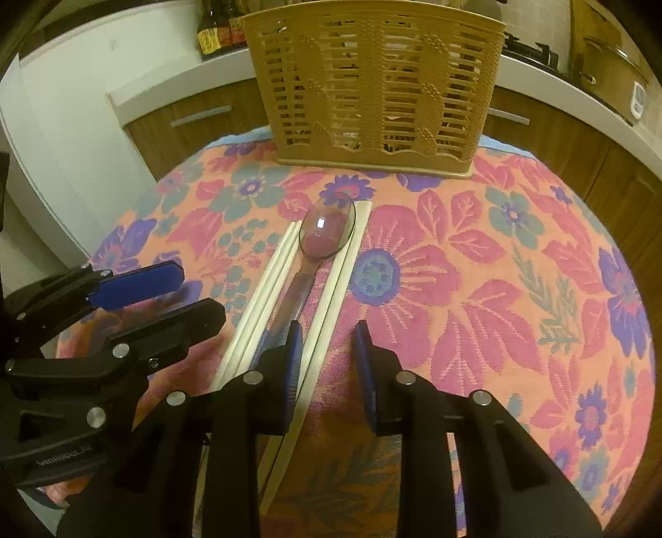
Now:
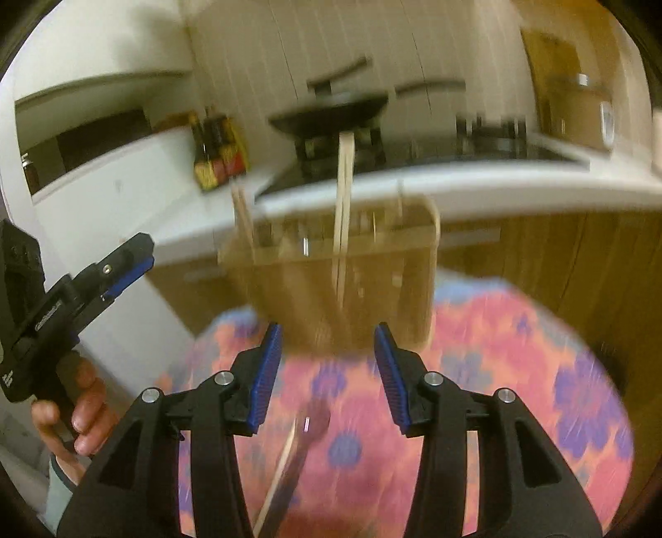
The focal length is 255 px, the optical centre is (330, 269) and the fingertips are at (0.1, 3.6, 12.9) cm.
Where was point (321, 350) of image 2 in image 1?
[339, 157]
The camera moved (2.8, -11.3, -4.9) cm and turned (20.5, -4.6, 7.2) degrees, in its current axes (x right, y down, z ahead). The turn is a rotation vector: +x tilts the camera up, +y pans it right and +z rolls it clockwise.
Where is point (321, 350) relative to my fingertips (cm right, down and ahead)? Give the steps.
In image 1: (339, 157)
Lens distortion: too large to triangulate
Estimated depth ≈ 27.2 cm
Right of the camera ≈ -1.0 cm
Down from the camera ≈ 8.9 cm
From the fingertips = (right, down, depth) - fingertips = (-1.0, 8.9, 27.2) - (0.1, 3.6, 12.9) = (-1.1, 5.3, 14.3) cm
If I closed now, would that point be between the fingertips? no
